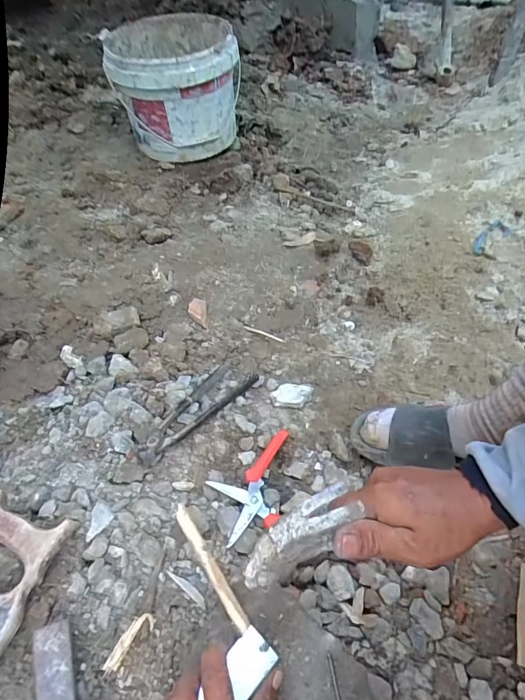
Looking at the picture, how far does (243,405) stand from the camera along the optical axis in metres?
0.665

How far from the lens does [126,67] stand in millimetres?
957

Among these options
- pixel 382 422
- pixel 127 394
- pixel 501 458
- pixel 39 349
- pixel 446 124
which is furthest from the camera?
pixel 446 124

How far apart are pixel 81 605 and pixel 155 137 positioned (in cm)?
99.8

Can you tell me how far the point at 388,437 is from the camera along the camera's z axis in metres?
0.600

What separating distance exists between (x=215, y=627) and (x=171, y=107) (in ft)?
3.341

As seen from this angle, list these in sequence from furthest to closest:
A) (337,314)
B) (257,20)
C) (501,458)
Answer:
(257,20)
(337,314)
(501,458)

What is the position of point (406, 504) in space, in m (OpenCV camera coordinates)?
(0.105, 0.112, 0.321)

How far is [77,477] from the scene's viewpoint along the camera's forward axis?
1.850 ft

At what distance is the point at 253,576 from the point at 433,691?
0.287 metres

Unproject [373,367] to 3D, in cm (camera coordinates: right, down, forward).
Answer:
(18.7, 3.0, 74.2)

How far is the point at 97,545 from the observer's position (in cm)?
49.0

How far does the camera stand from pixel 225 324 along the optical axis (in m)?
0.787

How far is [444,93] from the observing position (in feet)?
4.612

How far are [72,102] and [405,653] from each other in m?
1.532

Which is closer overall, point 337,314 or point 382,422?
point 382,422

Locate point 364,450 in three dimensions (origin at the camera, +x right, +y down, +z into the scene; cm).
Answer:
(14.1, 13.8, 60.8)

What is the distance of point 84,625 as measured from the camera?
446 mm

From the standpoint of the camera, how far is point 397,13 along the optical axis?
1.753 m

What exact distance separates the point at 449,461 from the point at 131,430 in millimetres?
426

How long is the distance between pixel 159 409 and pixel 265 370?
18.3 centimetres

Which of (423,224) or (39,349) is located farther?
(423,224)

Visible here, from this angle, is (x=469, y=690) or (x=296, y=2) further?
(x=296, y=2)
